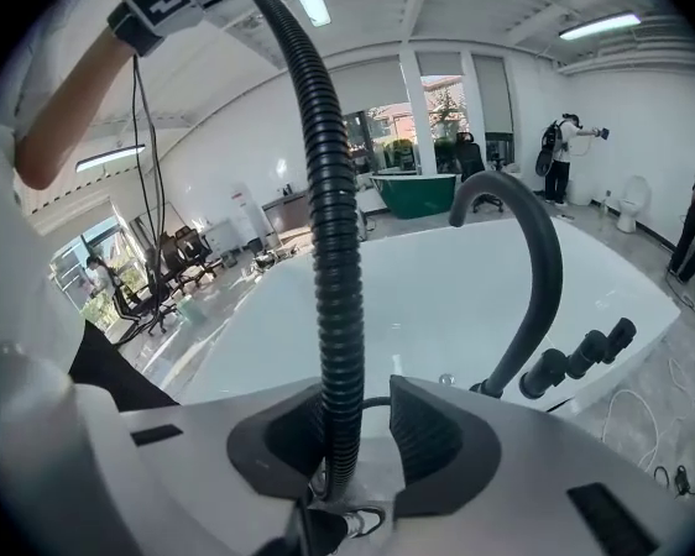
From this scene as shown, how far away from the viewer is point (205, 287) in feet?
9.325

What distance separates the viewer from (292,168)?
2.916 m

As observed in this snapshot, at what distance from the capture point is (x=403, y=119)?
243.5cm

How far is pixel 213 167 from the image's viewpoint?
9.657ft

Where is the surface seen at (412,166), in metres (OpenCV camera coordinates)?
(1.101, -1.972, 2.883)

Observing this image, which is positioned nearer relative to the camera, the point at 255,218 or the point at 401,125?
the point at 401,125

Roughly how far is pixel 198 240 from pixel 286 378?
3.689 meters

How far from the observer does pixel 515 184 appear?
115mm

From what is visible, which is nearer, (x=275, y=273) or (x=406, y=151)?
(x=275, y=273)

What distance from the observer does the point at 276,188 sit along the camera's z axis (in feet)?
10.211

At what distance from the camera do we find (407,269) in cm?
82.3

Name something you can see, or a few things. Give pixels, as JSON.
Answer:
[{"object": "curved black spout", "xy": [537, 265]}, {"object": "black ribbed hose", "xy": [333, 277]}]

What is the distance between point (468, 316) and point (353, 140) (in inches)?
127.31

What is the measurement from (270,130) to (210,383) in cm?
361.1

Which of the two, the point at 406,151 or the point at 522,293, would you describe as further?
the point at 406,151

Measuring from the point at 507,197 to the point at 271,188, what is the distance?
3699 mm

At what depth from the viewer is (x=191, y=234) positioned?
2.981 metres

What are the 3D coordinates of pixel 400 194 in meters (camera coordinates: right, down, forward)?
(0.728, -1.189, 2.458)
